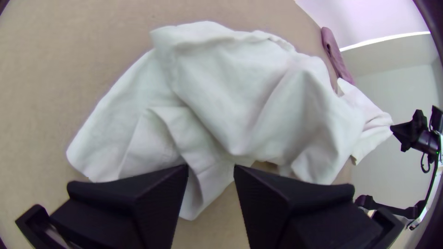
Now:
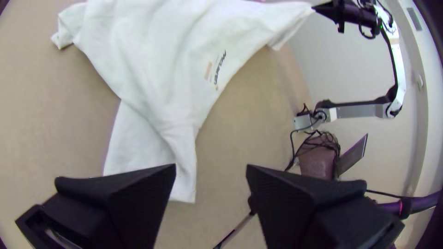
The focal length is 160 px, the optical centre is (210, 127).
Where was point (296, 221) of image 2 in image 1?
on the gripper
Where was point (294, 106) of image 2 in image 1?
hidden
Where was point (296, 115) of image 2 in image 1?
hidden
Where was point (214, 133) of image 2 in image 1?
hidden
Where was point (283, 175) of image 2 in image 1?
on the gripper
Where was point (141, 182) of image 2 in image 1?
on the gripper
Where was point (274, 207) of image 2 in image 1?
on the gripper
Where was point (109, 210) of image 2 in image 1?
on the gripper
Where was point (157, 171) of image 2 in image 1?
on the gripper
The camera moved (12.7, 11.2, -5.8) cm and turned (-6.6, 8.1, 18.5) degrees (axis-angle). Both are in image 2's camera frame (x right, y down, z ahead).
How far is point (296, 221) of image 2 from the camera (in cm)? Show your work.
Same point in image 1: it moves with the camera, so can't triangulate
Estimated depth ≈ 4.8 cm
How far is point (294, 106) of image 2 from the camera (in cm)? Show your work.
Same point in image 1: hidden, so can't triangulate
Estimated depth ≈ 52.4 cm
